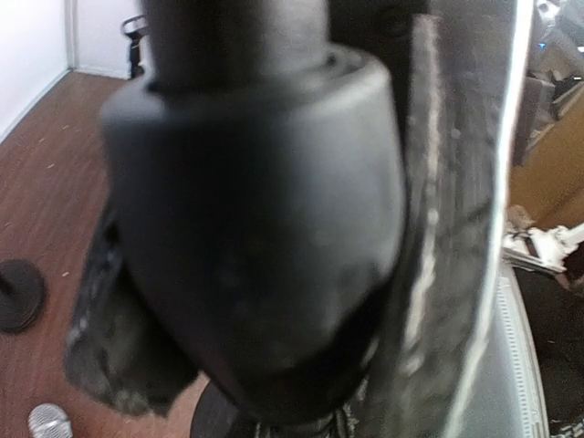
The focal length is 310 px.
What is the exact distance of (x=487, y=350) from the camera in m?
0.536

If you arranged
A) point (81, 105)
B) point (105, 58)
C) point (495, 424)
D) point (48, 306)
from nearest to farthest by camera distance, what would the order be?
point (48, 306) < point (495, 424) < point (81, 105) < point (105, 58)

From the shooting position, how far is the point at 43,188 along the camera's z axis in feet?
1.308

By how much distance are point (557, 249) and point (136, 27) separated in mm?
1240

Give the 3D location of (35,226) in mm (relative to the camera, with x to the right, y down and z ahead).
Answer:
(-417, -3, 361)

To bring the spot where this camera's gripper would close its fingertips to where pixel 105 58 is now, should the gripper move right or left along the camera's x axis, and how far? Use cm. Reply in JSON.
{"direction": "left", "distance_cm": 52.5}

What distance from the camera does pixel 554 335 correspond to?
2.180ft

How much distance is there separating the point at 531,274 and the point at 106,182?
1.119 meters

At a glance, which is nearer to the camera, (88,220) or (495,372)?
(88,220)

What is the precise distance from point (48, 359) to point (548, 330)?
3.686 feet

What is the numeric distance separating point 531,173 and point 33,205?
3265 mm

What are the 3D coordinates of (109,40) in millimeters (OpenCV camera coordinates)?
(-494, -487, 589)

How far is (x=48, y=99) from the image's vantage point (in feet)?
1.651

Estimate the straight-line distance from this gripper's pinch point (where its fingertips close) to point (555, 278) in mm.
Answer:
1160

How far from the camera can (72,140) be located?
0.473m

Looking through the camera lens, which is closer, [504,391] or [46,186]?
[46,186]

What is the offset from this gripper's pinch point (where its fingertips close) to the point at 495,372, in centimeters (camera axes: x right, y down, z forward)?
(41.2, 25.1, 41.7)

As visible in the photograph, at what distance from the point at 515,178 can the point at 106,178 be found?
3187 millimetres

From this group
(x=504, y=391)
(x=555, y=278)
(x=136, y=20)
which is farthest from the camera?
(x=555, y=278)

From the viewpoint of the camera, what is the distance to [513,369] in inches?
20.86

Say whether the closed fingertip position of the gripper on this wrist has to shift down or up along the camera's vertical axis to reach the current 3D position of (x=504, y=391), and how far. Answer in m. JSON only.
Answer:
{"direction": "down", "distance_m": 0.291}

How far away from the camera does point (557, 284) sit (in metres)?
0.806

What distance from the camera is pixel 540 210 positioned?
2200 millimetres

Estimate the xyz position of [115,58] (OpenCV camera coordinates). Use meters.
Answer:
(-0.492, -0.453, 0.634)

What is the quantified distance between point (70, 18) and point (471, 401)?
1.245 meters

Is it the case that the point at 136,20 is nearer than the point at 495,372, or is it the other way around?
the point at 136,20

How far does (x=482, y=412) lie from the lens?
44.7 centimetres
